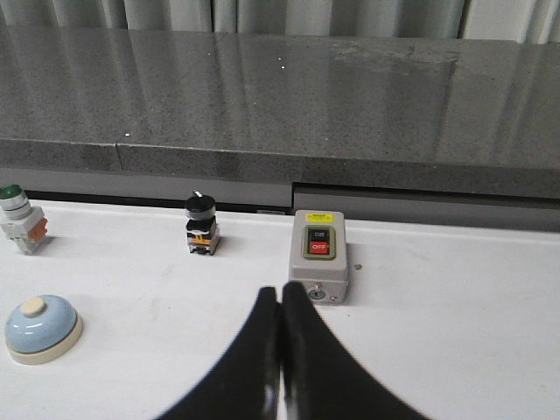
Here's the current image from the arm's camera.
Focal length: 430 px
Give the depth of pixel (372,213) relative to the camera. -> roughly 56.9 centimetres
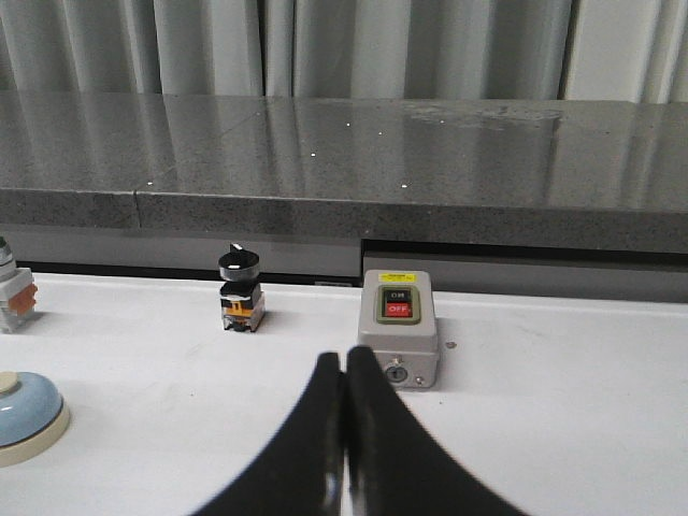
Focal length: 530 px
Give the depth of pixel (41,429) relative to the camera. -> roughly 34.0 centimetres
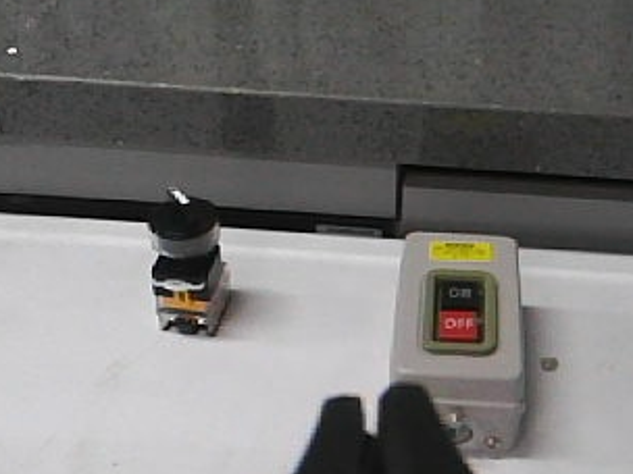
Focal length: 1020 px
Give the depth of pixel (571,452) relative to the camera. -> roughly 46.1 centimetres
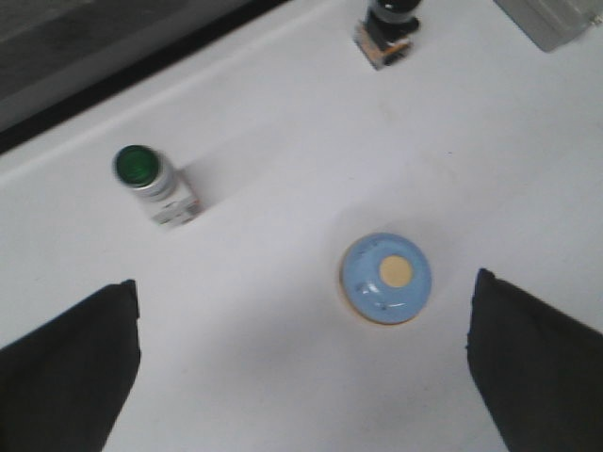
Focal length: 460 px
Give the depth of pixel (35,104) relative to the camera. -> roughly 31.0 centimetres
